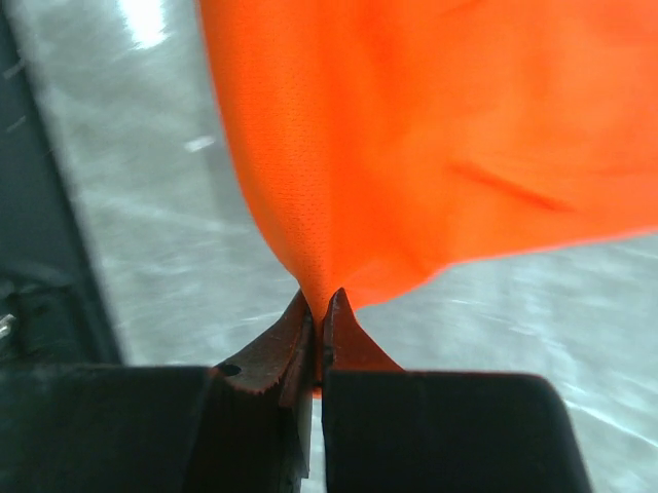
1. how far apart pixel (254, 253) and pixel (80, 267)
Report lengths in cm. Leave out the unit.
10
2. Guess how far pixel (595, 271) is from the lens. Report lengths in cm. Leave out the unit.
30
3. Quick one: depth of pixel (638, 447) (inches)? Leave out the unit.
15
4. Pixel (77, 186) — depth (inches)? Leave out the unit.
9
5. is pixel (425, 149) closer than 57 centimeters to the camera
yes
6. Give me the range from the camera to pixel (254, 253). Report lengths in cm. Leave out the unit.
25
